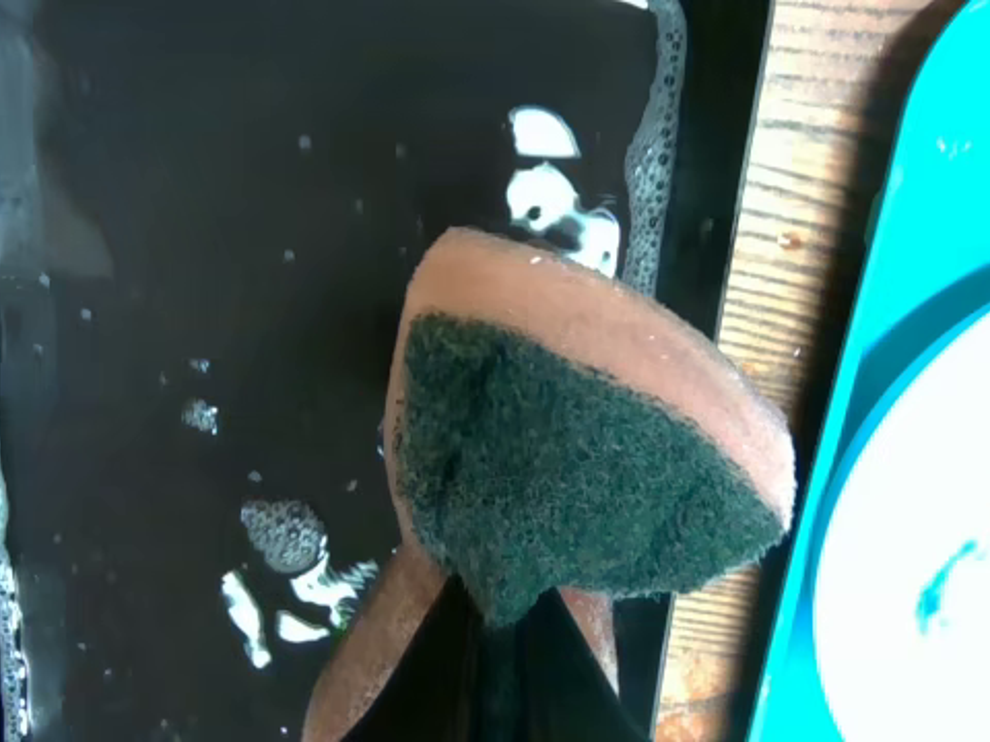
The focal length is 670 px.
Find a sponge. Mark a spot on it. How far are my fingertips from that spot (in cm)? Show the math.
Where the fingertips would meet: pixel (492, 610), depth ~ 9.5 cm
Sponge: pixel (588, 450), depth ~ 8.3 cm
Forward = object depth - fingertip depth = 8.3 - 9.5 = -1.2 cm
Right of the fingertips ~ 1.2 cm
Down from the fingertips ~ -2.4 cm
Total distance = sqrt(forward**2 + right**2 + down**2) = sqrt((-1.2)**2 + 1.2**2 + (-2.4)**2) = 2.9 cm
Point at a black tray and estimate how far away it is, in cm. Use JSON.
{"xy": [176, 268], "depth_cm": 17.2}
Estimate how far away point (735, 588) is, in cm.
20.0
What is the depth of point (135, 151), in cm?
16.6
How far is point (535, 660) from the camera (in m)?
0.069
